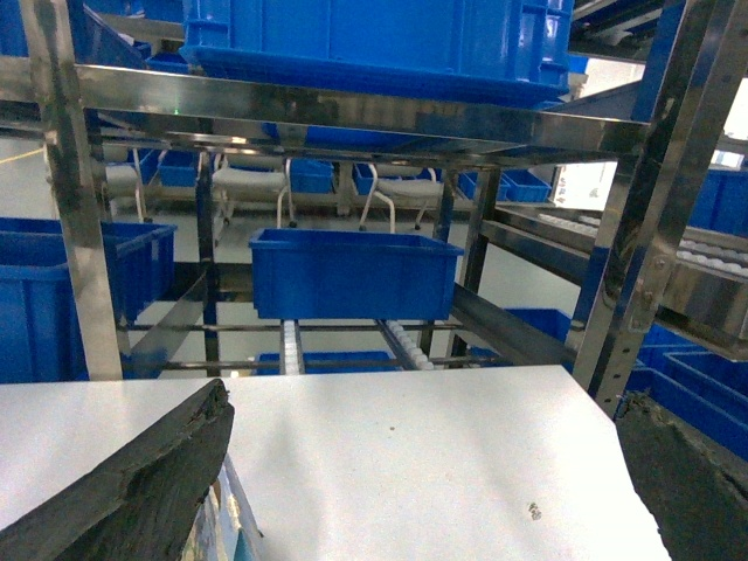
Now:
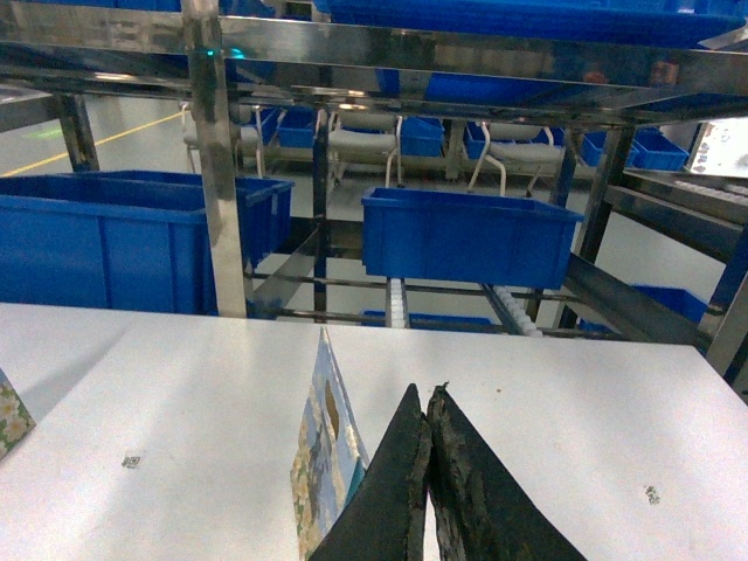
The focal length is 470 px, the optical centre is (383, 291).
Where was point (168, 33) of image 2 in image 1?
[15, 79]
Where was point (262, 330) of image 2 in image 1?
[140, 392]
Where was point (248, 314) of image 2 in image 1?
[124, 375]
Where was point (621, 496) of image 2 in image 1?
[508, 517]
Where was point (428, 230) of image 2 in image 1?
[318, 270]
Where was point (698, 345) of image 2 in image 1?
[566, 361]
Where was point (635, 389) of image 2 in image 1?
[515, 412]
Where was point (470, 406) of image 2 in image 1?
[365, 447]
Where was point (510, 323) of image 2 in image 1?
[403, 356]
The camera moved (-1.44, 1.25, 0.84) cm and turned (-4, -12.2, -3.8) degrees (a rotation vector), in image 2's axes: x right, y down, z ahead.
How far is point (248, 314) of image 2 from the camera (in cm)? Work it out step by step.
In image 1: (124, 375)
Lens distortion: small
Corrected for the turn = (124, 375) rotated by (4, 12.2, 3.8) degrees = (241, 323)
Disparity in y = 323 - 314 = 9 px, too small to triangulate
Depth by eye: about 62.9 cm
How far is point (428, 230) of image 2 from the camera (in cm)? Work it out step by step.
In image 1: (318, 270)
Lens distortion: small
Corrected for the turn = (318, 270) rotated by (4, 12.2, 3.8) degrees = (421, 236)
Disparity in x = 421 - 428 = -7 px, too small to triangulate
Depth by eye: about 101.3 cm
